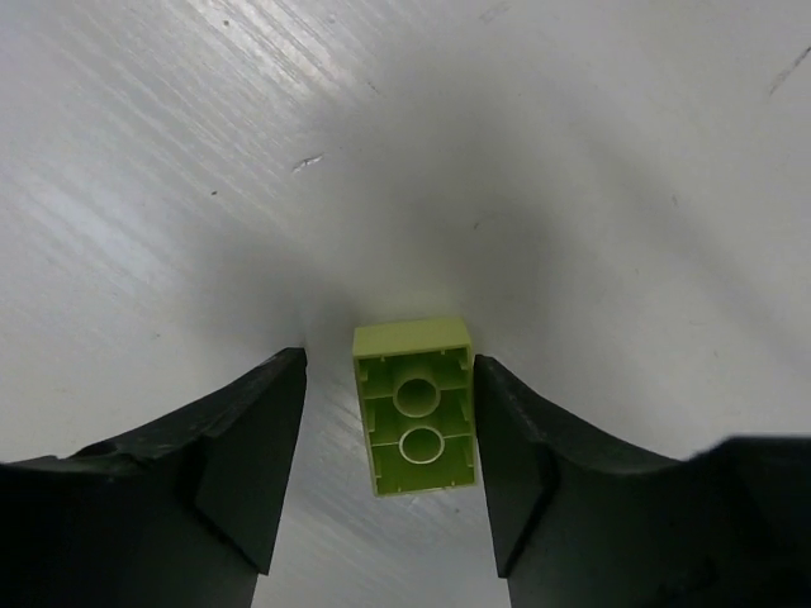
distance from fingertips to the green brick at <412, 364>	1.5 centimeters
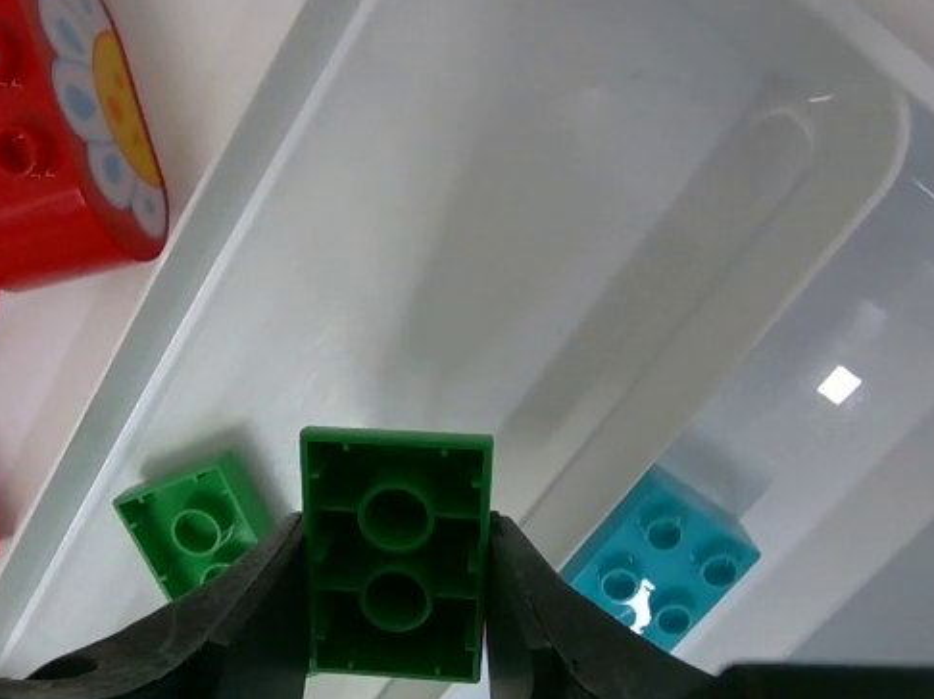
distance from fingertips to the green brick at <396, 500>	1.6 centimeters
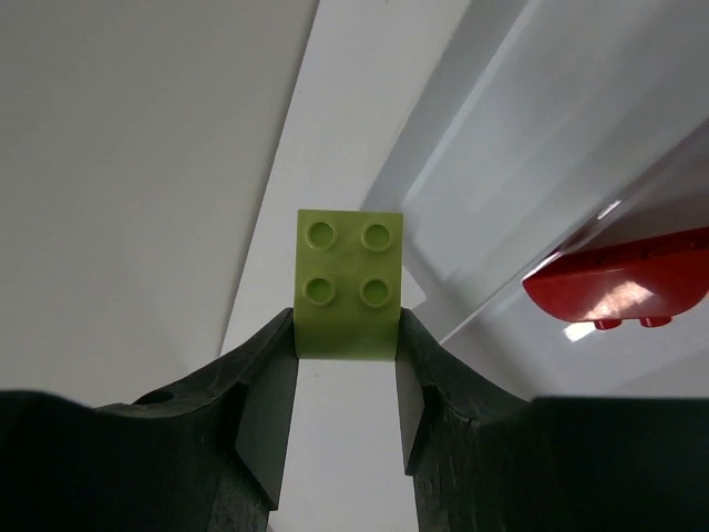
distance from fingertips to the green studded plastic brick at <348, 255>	2.9 centimeters
